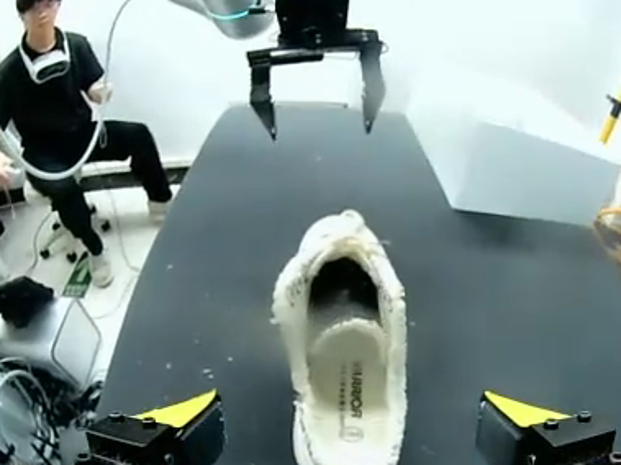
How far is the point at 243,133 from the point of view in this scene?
0.636 meters

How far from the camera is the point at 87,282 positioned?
129.1 cm

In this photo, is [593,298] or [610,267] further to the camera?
[610,267]

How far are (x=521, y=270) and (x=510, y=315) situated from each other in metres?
0.085

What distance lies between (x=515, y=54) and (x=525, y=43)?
8.2 centimetres

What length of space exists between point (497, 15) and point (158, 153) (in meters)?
1.597

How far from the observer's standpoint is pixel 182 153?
175.9 cm

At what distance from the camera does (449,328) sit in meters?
0.314

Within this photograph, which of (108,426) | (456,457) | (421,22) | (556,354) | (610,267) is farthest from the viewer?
(421,22)

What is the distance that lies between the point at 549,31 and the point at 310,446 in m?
1.830

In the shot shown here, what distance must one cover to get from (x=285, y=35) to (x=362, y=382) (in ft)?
1.077

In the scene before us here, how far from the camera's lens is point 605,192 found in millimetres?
419

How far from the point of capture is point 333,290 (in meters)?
0.262

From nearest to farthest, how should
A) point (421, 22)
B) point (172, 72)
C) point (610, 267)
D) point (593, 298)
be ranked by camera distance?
point (593, 298), point (610, 267), point (421, 22), point (172, 72)

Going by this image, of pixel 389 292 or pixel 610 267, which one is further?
pixel 610 267

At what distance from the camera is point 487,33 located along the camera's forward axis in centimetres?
122.3

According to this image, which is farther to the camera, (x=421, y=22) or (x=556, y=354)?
(x=421, y=22)

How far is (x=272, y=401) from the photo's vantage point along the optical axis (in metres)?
0.254

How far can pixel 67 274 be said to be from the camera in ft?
4.360

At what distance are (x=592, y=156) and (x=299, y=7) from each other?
44.7 centimetres

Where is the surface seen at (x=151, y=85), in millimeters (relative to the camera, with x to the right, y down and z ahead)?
(-797, -742, 1484)

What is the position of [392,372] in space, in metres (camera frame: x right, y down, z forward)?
(0.052, 0.091, 0.208)

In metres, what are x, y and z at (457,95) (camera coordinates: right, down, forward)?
(0.215, -0.216, 0.467)
